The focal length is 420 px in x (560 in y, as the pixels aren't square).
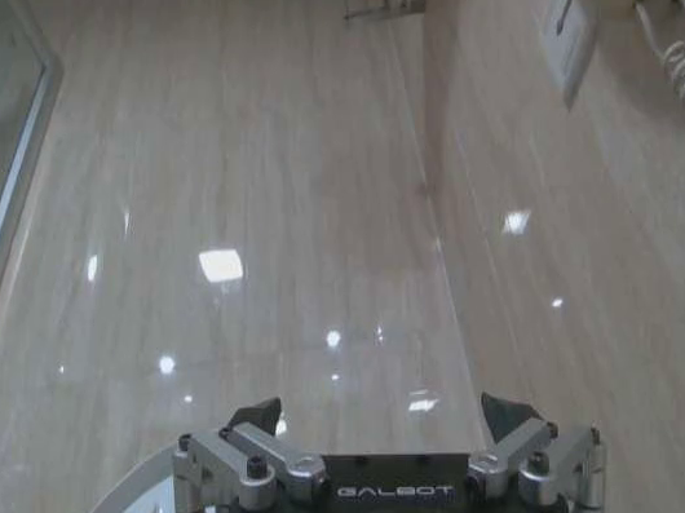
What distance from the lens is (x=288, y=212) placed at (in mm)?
1049

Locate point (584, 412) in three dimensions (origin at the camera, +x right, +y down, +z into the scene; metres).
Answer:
(0.282, 0.136, 0.457)

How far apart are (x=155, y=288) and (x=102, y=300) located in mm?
116

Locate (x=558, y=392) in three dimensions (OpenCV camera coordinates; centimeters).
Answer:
(28.1, 13.2, 51.3)

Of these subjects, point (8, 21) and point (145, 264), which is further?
point (8, 21)

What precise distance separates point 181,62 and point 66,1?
49.4 cm

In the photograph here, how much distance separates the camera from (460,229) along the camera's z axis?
2.764 feet

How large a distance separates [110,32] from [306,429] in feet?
3.723

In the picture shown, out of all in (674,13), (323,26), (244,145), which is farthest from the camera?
(323,26)

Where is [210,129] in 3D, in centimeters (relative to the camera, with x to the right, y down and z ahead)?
(-35.5, -25.6, 116.5)

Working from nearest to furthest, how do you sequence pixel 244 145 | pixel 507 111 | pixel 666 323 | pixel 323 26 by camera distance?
pixel 666 323 < pixel 507 111 < pixel 244 145 < pixel 323 26

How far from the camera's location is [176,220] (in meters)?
1.045

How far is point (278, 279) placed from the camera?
3.189ft

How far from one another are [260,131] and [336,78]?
0.848 feet

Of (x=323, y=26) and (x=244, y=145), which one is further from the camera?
(x=323, y=26)

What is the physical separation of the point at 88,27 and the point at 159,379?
964 mm

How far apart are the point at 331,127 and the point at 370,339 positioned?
1.580ft

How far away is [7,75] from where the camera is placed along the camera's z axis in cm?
118.7

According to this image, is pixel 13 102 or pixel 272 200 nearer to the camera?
pixel 272 200

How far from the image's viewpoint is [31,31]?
1.175 meters

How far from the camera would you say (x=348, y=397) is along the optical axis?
0.862 metres

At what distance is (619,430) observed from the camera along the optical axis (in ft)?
1.307

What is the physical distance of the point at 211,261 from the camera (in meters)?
0.995
